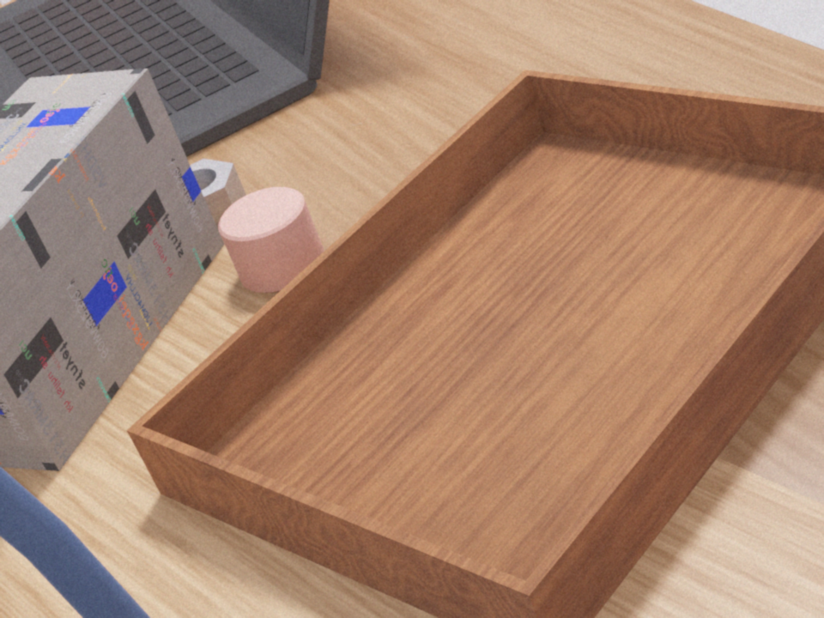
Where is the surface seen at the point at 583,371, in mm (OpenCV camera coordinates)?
(67, 24, 573)

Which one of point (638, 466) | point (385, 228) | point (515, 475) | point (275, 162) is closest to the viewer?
point (638, 466)

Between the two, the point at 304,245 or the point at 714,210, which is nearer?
the point at 714,210

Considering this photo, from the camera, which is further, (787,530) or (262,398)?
(262,398)

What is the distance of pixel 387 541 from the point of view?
1.589 feet

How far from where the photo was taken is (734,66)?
73.0cm

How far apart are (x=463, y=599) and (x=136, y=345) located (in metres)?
0.25

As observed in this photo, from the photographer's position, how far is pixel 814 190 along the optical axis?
62.3 cm

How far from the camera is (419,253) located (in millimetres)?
671

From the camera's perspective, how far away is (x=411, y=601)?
502 millimetres

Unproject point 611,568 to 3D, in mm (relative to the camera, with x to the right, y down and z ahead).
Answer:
(65, 85, 479)

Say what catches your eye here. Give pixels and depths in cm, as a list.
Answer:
- cylinder (269, 238): 66.7 cm

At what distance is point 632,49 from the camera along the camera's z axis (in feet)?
2.54

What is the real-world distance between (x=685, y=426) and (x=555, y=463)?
0.191 ft

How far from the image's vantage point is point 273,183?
0.77 meters

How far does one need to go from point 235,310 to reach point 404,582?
223 mm

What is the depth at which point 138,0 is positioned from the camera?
3.286 feet

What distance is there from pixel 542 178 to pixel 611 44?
131 mm
